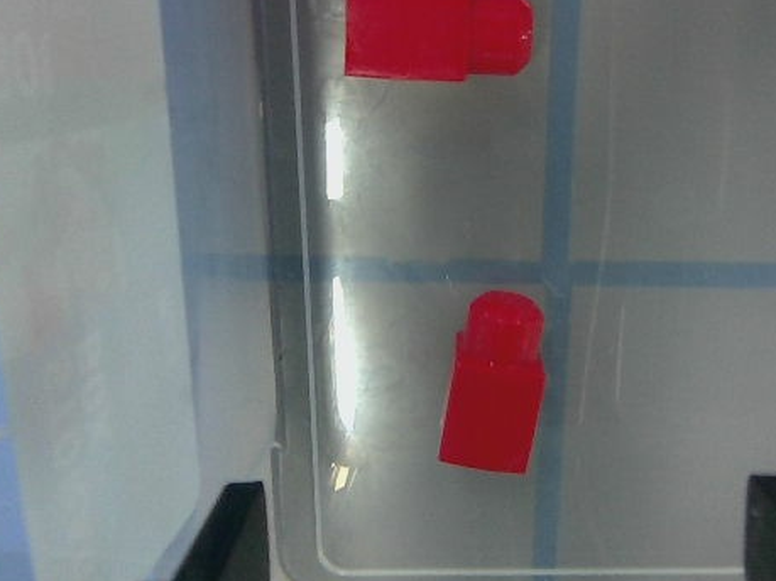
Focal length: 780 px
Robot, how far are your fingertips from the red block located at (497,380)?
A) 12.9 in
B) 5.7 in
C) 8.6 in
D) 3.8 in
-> D) 3.8 in
